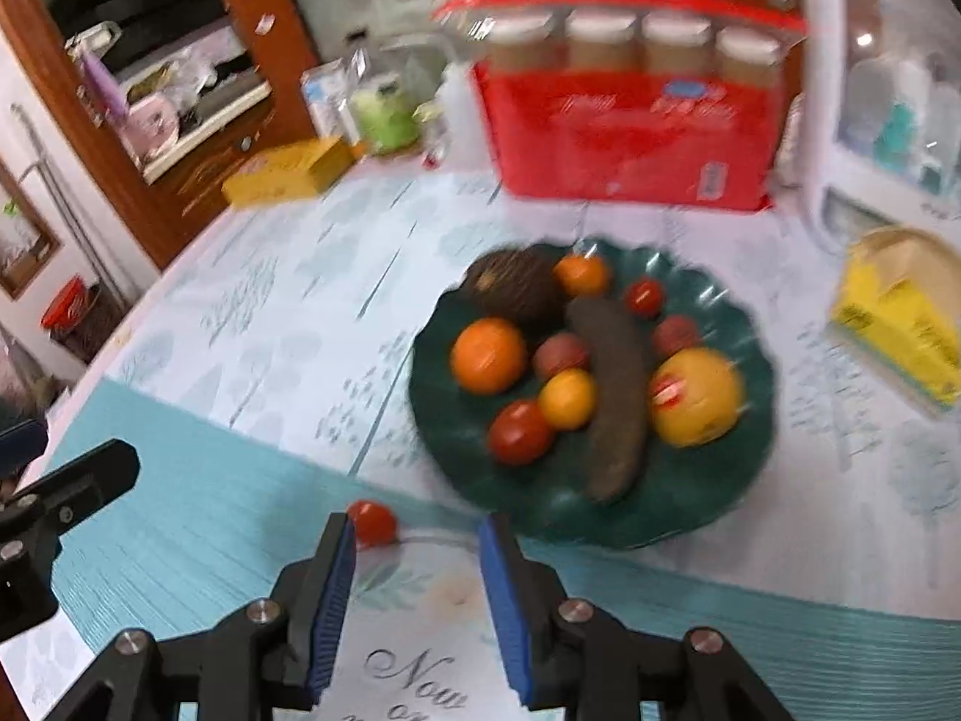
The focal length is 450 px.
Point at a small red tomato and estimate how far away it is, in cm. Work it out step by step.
Pixel: (375, 522)
Edge pixels: (367, 500), (381, 547)
Size in the image = sqrt((381 - 367)^2 + (547 - 500)^2) = 49 px
Actual size ≈ 2.8 cm
Distance from the camera = focal length * actual size / size in the image = 450 * 2.8 / 49 = 25.7 cm
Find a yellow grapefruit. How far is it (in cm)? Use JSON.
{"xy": [698, 397], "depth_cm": 19.9}
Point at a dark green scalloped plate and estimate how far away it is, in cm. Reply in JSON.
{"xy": [735, 484], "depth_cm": 19.1}
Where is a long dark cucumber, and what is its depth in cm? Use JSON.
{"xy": [614, 403], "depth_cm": 22.5}
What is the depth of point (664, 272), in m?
0.288
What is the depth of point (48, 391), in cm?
122.7
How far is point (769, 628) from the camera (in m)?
0.161
